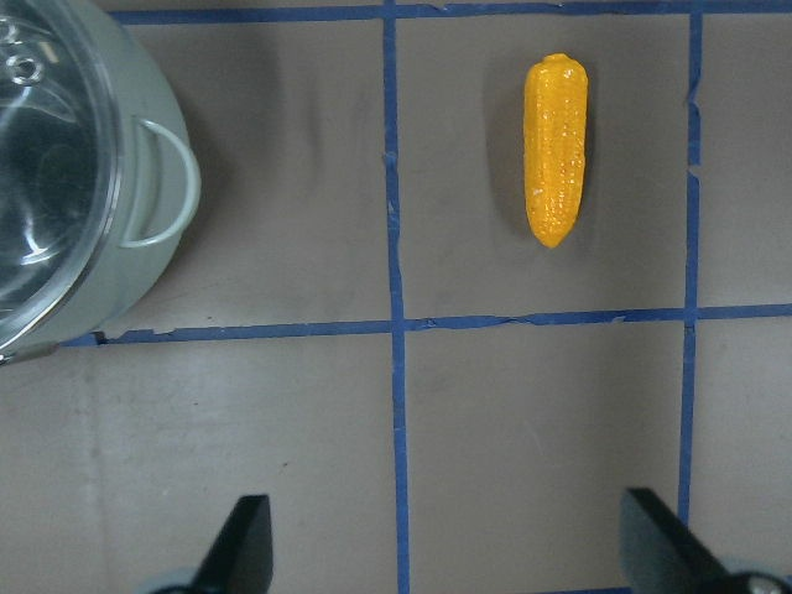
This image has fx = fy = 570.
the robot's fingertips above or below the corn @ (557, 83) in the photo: below
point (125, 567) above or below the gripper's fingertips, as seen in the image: below
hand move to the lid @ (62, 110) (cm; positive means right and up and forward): -24.2, 16.4, 24.5
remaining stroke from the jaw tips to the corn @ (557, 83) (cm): 25.6
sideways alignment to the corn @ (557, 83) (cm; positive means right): 9.8
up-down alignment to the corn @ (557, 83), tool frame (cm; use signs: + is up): 18.5
